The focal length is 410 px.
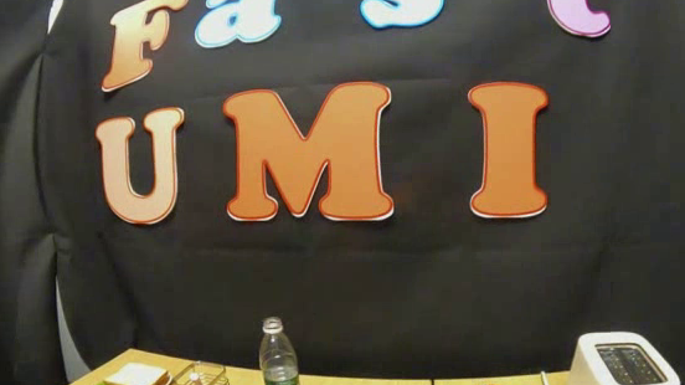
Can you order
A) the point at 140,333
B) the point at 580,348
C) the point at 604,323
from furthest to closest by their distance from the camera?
1. the point at 140,333
2. the point at 604,323
3. the point at 580,348

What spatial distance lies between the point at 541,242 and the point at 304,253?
18.74 inches

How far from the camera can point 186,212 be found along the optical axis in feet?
2.744

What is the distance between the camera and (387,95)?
75.5cm

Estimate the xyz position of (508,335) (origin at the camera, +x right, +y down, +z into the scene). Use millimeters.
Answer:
(337, 331, 712)

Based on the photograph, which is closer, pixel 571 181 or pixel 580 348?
pixel 580 348

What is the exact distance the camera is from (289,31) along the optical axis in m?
0.796

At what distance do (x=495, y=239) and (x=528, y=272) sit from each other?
10.4cm

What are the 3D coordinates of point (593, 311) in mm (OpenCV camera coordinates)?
(526, 276, 677)

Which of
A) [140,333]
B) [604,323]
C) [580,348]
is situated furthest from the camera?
[140,333]

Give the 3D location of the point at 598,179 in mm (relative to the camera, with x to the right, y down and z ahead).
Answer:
(512, -39, 678)

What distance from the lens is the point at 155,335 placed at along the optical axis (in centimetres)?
86.3

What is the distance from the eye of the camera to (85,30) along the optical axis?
80.2 cm

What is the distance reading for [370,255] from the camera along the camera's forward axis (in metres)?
0.764

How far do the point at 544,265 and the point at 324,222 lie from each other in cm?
45.1

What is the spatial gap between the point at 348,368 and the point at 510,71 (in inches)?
30.76

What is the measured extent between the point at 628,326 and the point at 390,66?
81.6 cm

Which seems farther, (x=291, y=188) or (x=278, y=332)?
(x=291, y=188)

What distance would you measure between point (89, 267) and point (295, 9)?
2.837 ft

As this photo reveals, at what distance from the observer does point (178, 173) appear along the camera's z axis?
83.9 centimetres

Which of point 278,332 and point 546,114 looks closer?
point 278,332

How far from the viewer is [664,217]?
25.20 inches

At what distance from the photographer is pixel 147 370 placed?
66.3 cm
